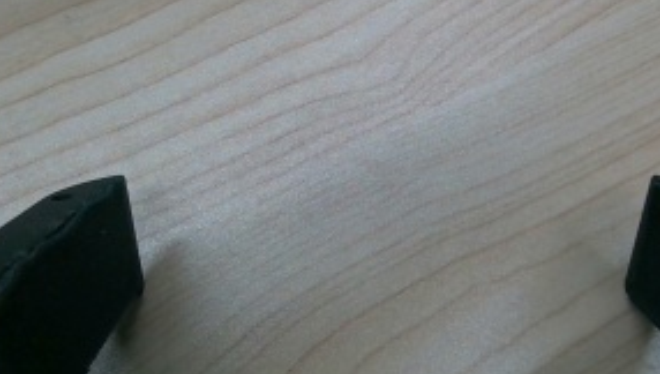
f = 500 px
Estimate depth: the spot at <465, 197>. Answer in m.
about 0.100 metres

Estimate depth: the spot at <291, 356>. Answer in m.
about 0.087 metres

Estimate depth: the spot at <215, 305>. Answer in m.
about 0.092 metres

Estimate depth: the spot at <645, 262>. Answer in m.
about 0.078 metres

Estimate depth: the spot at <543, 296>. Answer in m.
about 0.091 metres

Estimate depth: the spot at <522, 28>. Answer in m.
about 0.117 metres

